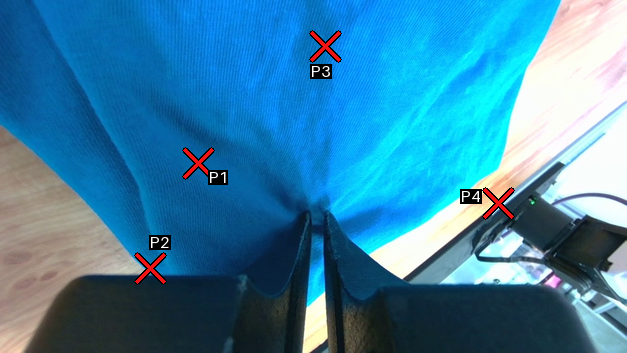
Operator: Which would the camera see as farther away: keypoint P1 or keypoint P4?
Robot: keypoint P4
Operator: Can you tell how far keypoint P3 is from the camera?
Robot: about 9.9 centimeters
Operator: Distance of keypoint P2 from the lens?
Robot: about 11.0 centimeters
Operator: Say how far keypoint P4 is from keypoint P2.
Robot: about 42.5 centimeters
